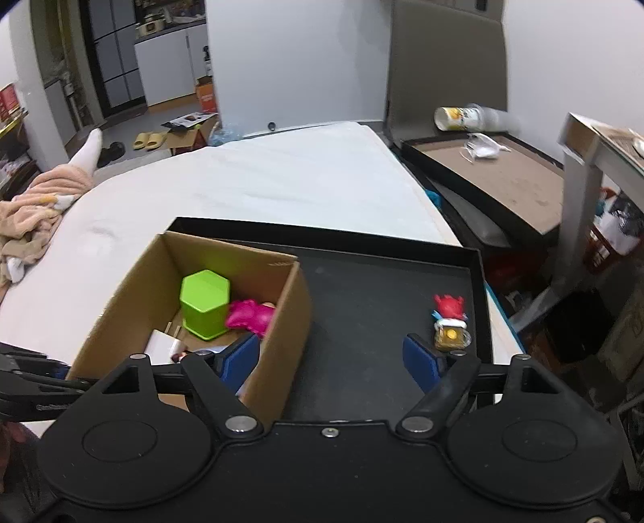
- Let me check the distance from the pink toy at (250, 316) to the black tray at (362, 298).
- Around 0.131 m.
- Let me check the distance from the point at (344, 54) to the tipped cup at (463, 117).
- Around 0.993 m.
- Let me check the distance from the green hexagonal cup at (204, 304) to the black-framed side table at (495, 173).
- Around 0.644 m.
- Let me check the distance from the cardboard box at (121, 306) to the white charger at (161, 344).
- Around 0.062 m.
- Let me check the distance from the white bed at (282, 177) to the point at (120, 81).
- Around 3.226 m.
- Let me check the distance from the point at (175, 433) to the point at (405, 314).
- Around 0.305 m.
